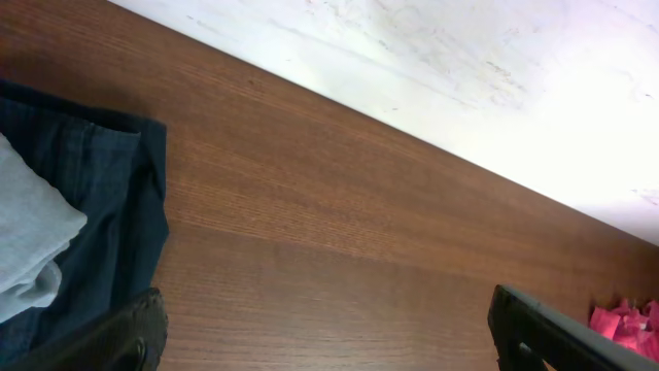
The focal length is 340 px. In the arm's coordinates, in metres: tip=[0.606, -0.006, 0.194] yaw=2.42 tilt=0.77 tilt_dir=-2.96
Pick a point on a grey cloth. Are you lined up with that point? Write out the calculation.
Grey cloth: pixel (42, 222)
Going straight down, the gripper lands at: (199, 252)
Error right in the picture ≈ -0.086 m
Error up in the picture ≈ 0.023 m
Picture right, in the arm's axes = (cos(yaw), sin(yaw)) = (cos(2.42), sin(2.42)) = (-0.751, 0.661)
Picture up, in the arm's axes = (-sin(yaw), cos(yaw)) = (-0.661, -0.751)
Move = error right × picture right + error up × picture up = -0.086 × (-0.751, 0.661) + 0.023 × (-0.661, -0.751) = (0.049, -0.074) m
Target = tip + move = (0.606, -0.006) + (0.049, -0.074) = (0.655, -0.080) m
Distance to move = √(0.049² + (-0.074)²) = 0.089 m
Lined up (within 0.02 m)? 0.089 ≥ 0.02, so no
